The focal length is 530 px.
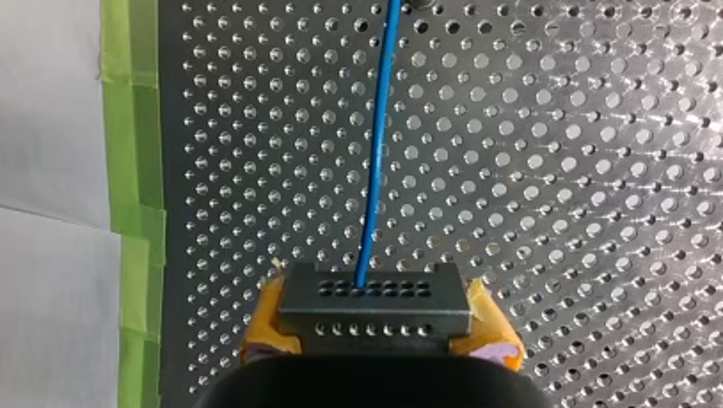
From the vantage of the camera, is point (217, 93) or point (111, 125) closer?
point (217, 93)

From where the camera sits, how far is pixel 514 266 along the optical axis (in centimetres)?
35.7

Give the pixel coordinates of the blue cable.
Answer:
(379, 155)

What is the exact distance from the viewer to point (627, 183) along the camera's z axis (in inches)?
12.98

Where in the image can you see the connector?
[375, 302]

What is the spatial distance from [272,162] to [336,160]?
4.9 centimetres

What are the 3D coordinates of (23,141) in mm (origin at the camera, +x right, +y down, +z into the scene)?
(-281, -52, 452)

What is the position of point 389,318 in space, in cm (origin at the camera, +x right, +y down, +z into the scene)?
(0.6, 2.4, 11.1)

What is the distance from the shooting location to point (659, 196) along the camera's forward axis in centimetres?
32.6

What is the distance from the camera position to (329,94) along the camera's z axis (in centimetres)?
37.2

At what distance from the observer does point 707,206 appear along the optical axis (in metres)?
0.32

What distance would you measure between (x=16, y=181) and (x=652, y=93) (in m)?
0.49

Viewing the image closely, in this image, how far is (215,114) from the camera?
1.304ft

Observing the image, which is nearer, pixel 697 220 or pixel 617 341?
pixel 697 220

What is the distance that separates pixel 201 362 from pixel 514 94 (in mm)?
319

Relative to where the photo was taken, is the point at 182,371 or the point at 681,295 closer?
the point at 681,295

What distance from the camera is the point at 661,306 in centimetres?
33.6

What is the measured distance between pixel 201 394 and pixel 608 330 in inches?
12.57

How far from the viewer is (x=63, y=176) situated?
446 millimetres
